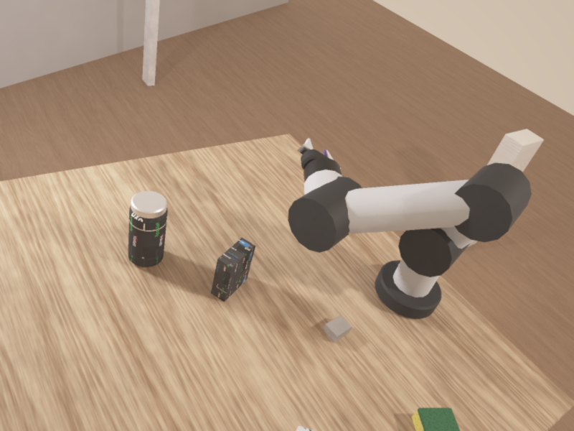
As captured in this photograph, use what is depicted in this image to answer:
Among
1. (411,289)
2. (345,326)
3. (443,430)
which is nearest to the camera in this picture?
(443,430)

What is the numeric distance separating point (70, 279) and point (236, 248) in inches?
10.98

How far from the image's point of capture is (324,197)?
2.506ft

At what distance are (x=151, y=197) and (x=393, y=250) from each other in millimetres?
533

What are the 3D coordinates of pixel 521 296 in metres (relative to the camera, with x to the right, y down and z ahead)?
(1.137, 0.390, 2.330)

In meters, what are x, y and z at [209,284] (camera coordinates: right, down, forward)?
(-0.139, 0.124, 0.860)

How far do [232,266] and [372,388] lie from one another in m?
0.298

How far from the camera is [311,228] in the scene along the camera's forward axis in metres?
0.780

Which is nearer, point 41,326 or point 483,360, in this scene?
point 41,326

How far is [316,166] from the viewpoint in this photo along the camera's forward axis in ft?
2.797

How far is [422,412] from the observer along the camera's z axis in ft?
2.391

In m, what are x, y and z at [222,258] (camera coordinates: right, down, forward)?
(-0.106, 0.070, 0.794)

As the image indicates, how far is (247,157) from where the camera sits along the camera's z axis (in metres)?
1.197

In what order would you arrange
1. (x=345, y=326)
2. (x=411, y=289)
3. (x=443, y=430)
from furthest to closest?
(x=411, y=289) > (x=345, y=326) > (x=443, y=430)

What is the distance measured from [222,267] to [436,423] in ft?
1.336

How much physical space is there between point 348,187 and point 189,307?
1.097ft

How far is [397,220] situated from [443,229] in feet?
0.319

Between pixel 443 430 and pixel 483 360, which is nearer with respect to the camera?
pixel 443 430

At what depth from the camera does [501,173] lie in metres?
0.752

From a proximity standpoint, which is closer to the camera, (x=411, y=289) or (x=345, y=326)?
(x=345, y=326)

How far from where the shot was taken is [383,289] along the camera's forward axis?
0.912 m

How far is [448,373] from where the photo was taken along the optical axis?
0.833m

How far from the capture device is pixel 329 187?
0.791 metres
